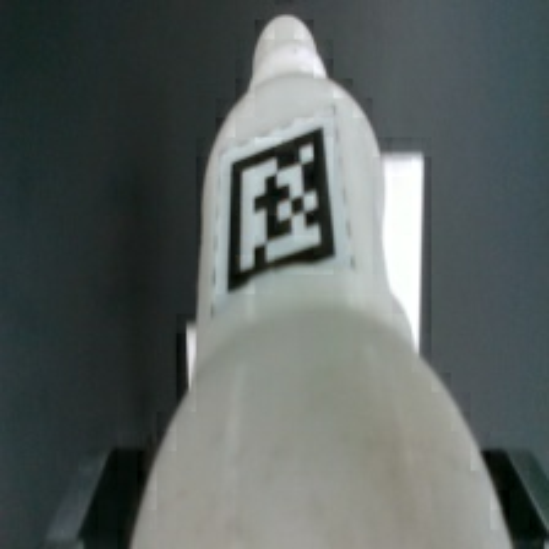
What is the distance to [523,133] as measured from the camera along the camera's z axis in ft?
0.746

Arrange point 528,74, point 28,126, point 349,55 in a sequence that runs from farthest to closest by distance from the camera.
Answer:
point 528,74 > point 349,55 > point 28,126

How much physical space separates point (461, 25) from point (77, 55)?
7.73 inches

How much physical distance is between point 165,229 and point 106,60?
50mm

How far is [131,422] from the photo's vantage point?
0.191 meters

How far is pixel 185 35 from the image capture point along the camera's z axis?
18.3 centimetres

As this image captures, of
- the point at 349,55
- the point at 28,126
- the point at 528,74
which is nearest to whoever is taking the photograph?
the point at 28,126

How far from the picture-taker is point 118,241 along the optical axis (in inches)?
7.21

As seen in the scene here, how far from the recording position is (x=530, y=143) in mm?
229

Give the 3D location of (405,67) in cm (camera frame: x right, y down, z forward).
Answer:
(6.8, -6.1, 20.8)

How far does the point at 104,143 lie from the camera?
179 millimetres

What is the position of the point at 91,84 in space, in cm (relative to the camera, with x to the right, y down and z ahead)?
(-8.5, -4.7, 17.6)

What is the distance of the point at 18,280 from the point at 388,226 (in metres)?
0.169

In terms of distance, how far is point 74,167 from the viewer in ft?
0.581

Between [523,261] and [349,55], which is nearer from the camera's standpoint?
[349,55]

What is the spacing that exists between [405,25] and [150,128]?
135 millimetres

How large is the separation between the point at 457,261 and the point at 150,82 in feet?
0.572

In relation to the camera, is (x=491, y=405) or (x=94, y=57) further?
(x=491, y=405)

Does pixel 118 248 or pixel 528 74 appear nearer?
pixel 118 248

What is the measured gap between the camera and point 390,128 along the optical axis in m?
0.209

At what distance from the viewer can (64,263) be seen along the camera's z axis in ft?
0.587

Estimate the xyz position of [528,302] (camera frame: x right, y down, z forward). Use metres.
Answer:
(0.152, 0.011, 0.237)

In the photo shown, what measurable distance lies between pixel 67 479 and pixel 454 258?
0.215 meters
